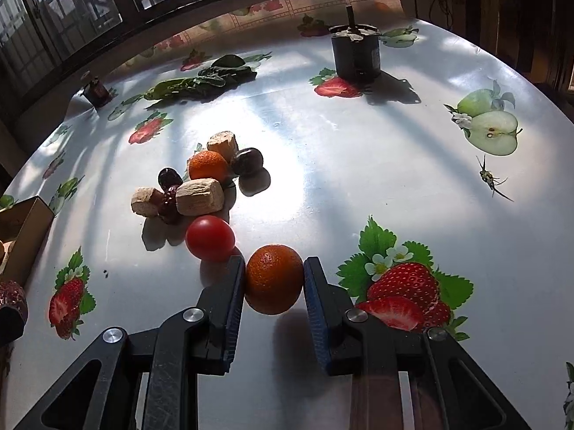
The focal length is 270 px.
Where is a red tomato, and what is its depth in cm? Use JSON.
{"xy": [210, 240], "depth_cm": 16.0}
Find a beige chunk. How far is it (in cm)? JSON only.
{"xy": [200, 196], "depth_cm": 19.0}
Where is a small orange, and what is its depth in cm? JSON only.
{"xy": [274, 269], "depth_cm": 11.3}
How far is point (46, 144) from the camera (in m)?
0.494
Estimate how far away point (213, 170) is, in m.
0.209
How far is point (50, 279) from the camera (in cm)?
20.2
